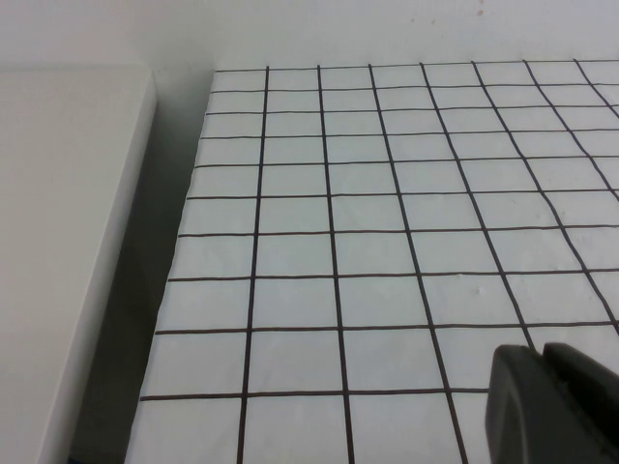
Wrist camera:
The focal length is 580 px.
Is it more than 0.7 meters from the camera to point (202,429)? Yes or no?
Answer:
No
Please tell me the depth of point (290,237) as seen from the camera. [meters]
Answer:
Looks like 0.384 meters.
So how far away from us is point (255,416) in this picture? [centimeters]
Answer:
Maybe 28.1 centimeters.
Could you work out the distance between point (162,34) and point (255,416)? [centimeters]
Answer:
Around 42.1 centimeters.
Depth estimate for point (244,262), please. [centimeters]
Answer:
Somewhere near 36.6 centimeters.
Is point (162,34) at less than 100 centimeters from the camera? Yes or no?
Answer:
Yes
